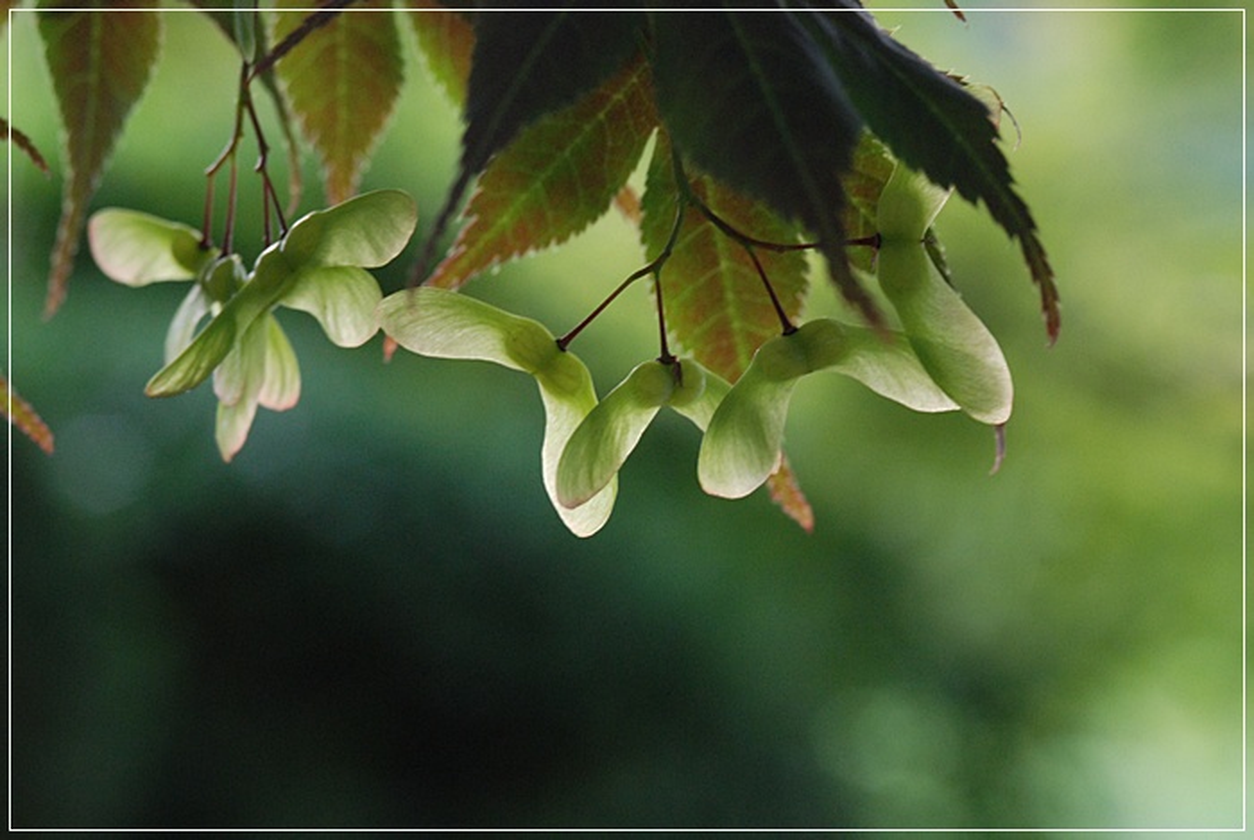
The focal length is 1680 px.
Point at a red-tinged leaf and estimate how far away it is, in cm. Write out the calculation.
Location: (719, 269)
Edges: (663, 137), (753, 353)
Span in the image = sqrt((753 - 663)^2 + (353 - 137)^2) = 234 px
True span ≈ 3.3 cm
Depth = focal length * true span / span in the image = 1680 * 3.3 / 234 = 23.7 cm
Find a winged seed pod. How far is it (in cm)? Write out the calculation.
Location: (776, 382)
Edges: (697, 459), (905, 341)
Span in the image = sqrt((905 - 697)^2 + (459 - 341)^2) = 239 px
True span ≈ 3.2 cm
Depth = focal length * true span / span in the image = 1680 * 3.2 / 239 = 22.5 cm
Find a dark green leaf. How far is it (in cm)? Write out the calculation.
Location: (529, 81)
Edges: (414, 278), (590, 13)
Span in the image = sqrt((590 - 414)^2 + (278 - 13)^2) = 318 px
True span ≈ 3.5 cm
Depth = focal length * true span / span in the image = 1680 * 3.5 / 318 = 18.5 cm
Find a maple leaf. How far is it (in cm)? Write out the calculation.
Location: (554, 178)
Edges: (432, 285), (651, 88)
Span in the image = sqrt((651 - 432)^2 + (285 - 88)^2) = 295 px
True span ≈ 4.1 cm
Depth = focal length * true span / span in the image = 1680 * 4.1 / 295 = 23.3 cm
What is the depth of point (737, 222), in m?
0.237
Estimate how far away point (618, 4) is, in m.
0.200
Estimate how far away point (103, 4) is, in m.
0.270
